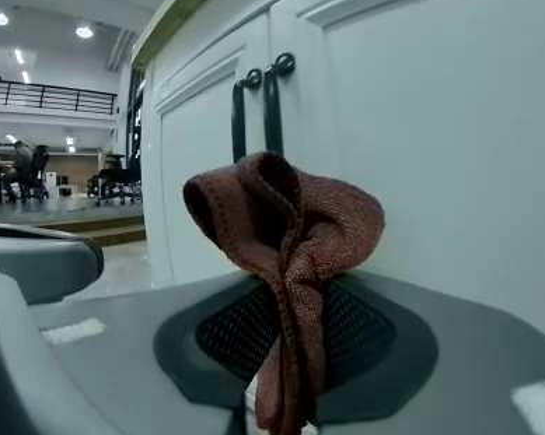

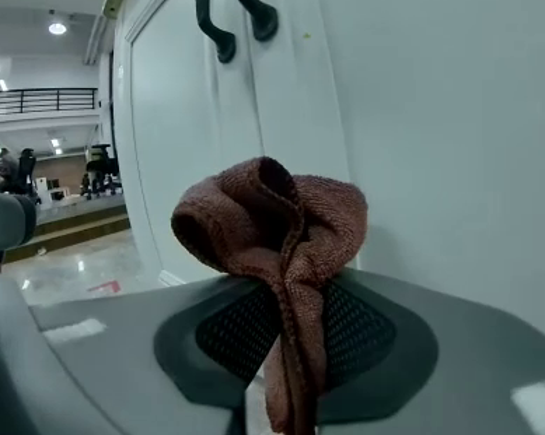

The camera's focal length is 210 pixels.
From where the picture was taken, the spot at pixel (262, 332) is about 97 mm away.
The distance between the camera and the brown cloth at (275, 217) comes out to 95 mm.
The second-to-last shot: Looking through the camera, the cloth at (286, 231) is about 97 mm away.
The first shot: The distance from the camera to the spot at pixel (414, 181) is 100 mm.
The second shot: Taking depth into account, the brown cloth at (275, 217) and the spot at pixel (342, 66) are 78 mm apart.
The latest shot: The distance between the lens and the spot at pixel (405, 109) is 70 mm.
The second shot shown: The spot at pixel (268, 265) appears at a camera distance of 96 mm.
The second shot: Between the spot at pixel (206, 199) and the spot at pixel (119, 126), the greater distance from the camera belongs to the spot at pixel (119, 126).
